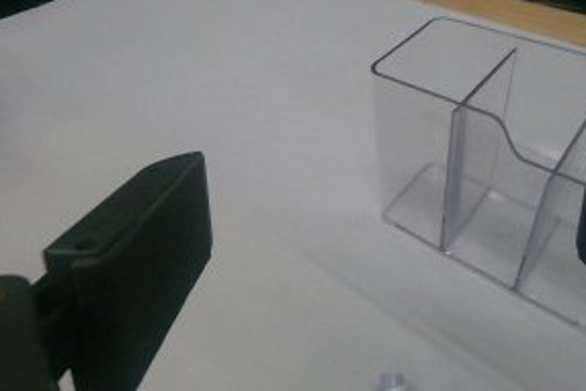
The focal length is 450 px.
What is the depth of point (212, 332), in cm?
21.3
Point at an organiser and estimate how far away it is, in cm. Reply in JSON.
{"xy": [486, 197], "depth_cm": 18.9}
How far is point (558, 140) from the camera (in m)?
0.22
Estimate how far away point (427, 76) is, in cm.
23.2
